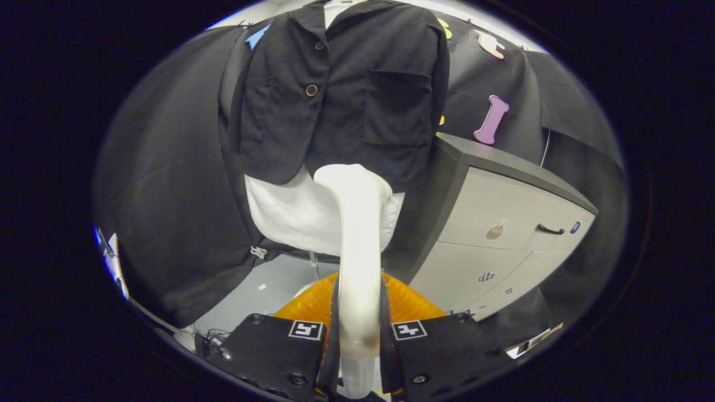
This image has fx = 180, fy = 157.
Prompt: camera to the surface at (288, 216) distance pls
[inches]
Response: 13.5 in

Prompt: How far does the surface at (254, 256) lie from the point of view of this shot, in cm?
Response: 122.3 cm

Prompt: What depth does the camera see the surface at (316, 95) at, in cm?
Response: 23.1 cm

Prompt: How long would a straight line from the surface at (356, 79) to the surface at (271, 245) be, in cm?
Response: 140.8 cm

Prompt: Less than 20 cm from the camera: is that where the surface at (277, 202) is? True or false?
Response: False

